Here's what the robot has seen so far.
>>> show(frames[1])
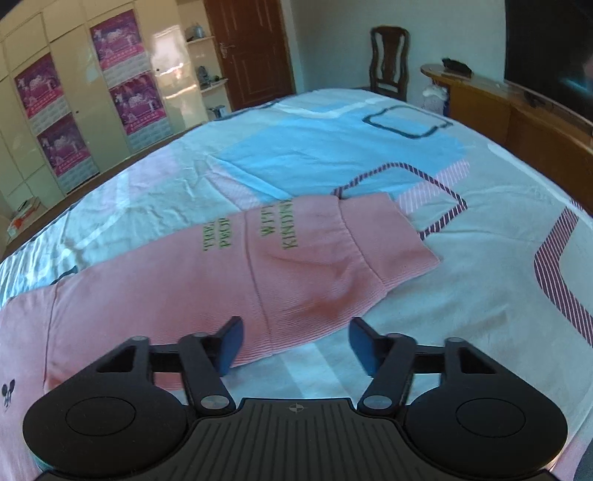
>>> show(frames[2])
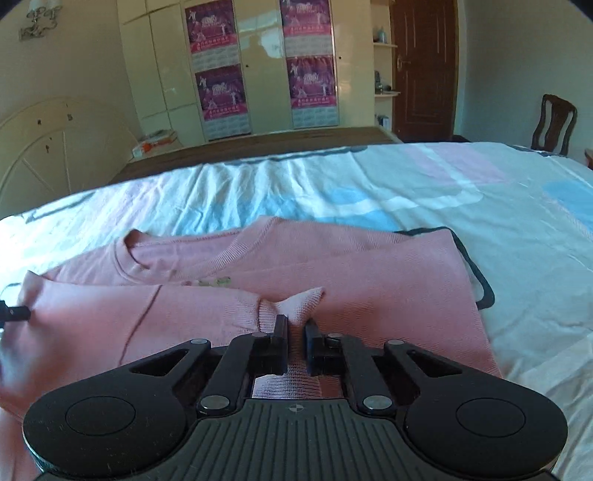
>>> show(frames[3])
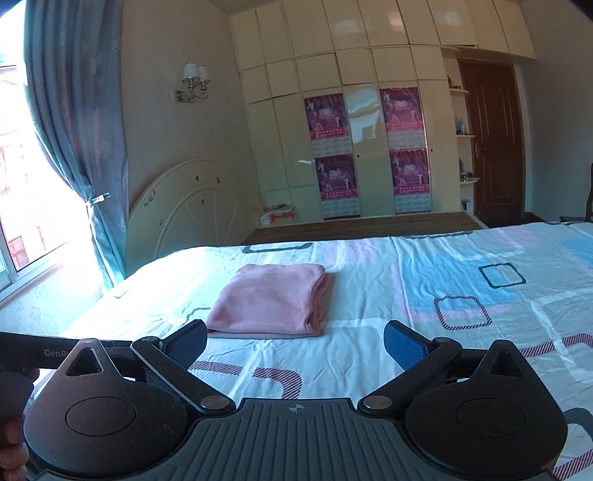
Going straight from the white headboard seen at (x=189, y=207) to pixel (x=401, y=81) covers 224.2cm.
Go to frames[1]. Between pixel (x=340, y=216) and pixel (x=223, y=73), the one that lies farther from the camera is pixel (x=223, y=73).
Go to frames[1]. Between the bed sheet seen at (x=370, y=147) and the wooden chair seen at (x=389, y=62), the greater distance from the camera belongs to the wooden chair.
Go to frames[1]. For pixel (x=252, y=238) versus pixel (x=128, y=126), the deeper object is pixel (x=128, y=126).
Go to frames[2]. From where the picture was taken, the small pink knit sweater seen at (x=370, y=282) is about 21.3cm away.
